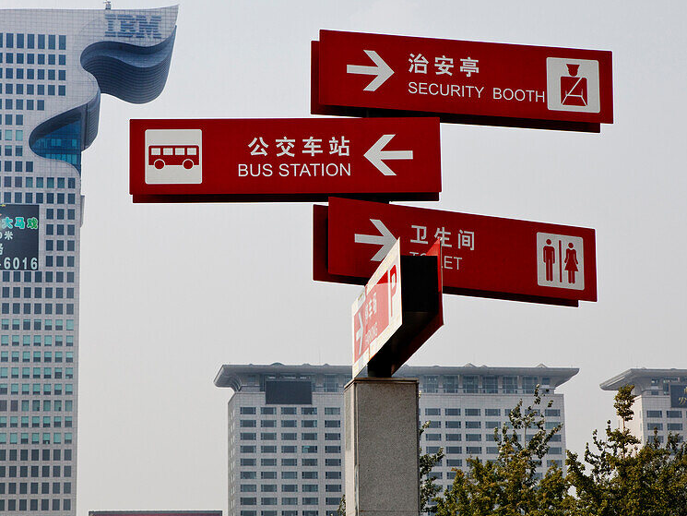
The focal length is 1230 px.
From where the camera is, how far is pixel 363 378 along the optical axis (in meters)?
17.0

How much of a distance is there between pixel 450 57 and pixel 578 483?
23.7m

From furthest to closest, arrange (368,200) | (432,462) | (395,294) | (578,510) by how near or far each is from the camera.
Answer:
(432,462), (578,510), (368,200), (395,294)

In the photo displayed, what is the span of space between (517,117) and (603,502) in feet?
75.3

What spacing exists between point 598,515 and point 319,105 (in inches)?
923

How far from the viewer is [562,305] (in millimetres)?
19357

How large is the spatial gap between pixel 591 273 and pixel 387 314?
5.42 metres

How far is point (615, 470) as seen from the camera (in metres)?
41.6

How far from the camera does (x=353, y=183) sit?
724 inches

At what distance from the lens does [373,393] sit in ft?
55.2

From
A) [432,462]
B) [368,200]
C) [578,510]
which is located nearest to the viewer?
[368,200]

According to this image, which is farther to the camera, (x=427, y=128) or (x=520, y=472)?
(x=520, y=472)

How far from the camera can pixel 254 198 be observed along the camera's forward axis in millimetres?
18466

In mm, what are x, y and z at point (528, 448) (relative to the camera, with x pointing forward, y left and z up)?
(51240, -7716, -7913)

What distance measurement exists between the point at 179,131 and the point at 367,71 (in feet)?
9.94

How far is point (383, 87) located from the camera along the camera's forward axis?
62.1ft

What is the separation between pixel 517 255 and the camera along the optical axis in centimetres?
1884

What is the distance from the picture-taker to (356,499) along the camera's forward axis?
54.0 feet

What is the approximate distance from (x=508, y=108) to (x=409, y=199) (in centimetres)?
216

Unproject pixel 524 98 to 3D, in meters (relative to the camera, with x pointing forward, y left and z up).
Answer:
(19.28, -2.82, 2.49)

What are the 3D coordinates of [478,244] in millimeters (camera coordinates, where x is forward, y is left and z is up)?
(18651, -2036, 209)

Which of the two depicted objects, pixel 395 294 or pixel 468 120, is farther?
pixel 468 120

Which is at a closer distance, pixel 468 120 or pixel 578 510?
pixel 468 120
